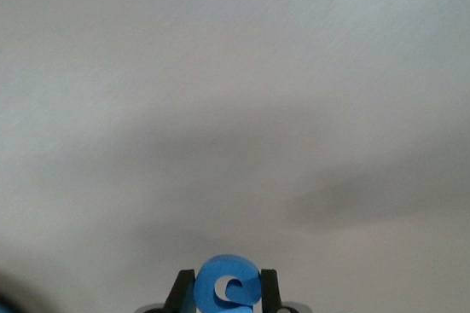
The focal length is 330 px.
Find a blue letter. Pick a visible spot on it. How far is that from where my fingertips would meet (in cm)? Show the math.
Where the fingertips would meet: at (227, 286), depth ≈ 16.4 cm
Blue letter: at (228, 290), depth ≈ 14.5 cm
Forward = object depth - fingertip depth = 14.5 - 16.4 = -1.9 cm
Right of the fingertips ≈ 0.2 cm
Down from the fingertips ≈ -0.5 cm
Distance = √(forward² + right² + down²) = √((-1.9)² + 0.2² + (-0.5)²) = 2.0 cm
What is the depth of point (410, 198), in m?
0.219
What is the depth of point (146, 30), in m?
0.204
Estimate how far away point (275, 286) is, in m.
0.138
